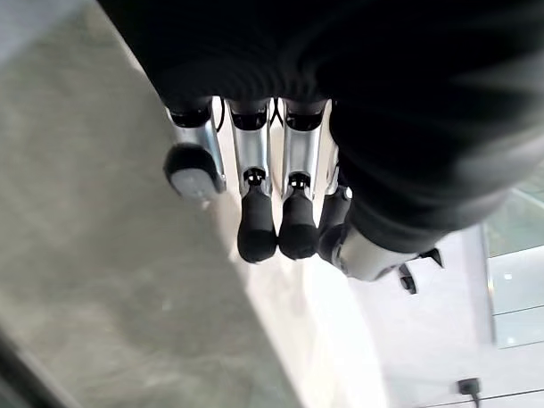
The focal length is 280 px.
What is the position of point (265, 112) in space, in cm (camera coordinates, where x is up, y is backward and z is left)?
(4.1, -12.6, 0.3)

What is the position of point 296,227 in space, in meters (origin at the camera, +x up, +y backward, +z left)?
(-0.011, -0.124, -0.011)

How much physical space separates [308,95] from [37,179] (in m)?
0.179

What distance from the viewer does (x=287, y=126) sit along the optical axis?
12.4cm

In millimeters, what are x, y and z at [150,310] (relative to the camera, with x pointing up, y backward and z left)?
(-75, -195, 86)

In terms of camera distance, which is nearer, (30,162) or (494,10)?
(494,10)

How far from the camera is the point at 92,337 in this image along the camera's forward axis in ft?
0.616

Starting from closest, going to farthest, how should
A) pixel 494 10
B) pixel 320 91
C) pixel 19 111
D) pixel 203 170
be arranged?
pixel 494 10, pixel 320 91, pixel 203 170, pixel 19 111

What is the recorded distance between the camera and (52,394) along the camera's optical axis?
0.184 meters

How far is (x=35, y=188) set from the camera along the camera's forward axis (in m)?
0.169

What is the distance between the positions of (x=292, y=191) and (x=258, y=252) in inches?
1.37

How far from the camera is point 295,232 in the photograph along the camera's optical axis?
0.122 metres

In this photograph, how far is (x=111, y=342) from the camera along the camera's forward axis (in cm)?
19.1

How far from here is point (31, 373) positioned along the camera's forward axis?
179mm

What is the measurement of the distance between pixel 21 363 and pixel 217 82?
8.83 inches

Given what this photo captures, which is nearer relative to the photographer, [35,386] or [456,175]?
[456,175]

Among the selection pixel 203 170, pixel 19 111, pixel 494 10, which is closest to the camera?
pixel 494 10

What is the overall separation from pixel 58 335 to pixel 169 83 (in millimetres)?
193

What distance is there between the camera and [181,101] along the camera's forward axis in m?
0.096

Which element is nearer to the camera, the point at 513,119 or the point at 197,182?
the point at 513,119

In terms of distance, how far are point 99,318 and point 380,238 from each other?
0.639 ft

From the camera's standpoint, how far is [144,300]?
0.192m

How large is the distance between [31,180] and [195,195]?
0.114 meters
